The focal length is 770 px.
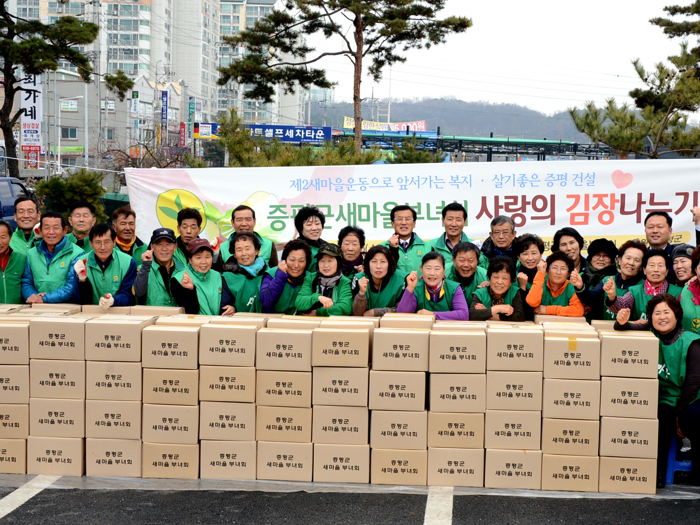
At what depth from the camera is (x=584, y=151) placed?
39.8 metres

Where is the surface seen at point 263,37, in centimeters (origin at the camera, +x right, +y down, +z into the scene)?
(-193, -510, 1778)

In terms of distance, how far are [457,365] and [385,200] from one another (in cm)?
339

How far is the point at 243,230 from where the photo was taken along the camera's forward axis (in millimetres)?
6062

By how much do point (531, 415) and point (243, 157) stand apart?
9462mm

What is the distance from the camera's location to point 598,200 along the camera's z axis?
700 cm

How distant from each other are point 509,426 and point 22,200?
383cm

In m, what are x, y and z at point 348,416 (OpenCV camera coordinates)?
(-0.01, 0.88, 4.42)

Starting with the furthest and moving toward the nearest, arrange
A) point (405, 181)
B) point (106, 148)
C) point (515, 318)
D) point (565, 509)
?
point (106, 148)
point (405, 181)
point (515, 318)
point (565, 509)

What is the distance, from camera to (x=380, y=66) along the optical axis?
1861 cm

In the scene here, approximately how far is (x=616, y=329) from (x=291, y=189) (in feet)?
13.2

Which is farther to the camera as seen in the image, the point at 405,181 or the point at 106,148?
the point at 106,148

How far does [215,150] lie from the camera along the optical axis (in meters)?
61.9

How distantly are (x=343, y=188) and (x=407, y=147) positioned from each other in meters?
8.10

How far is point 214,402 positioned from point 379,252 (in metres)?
1.48

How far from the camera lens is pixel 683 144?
13.5m

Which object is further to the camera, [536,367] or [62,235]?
[62,235]

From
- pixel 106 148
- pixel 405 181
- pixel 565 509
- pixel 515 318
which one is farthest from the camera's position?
pixel 106 148

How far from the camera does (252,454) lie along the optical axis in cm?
452

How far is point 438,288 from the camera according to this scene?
16.9 feet

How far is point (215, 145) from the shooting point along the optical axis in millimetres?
59324

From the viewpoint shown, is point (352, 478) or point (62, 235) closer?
point (352, 478)

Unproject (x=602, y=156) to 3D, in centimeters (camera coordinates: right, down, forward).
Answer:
(1210, -511, 3617)
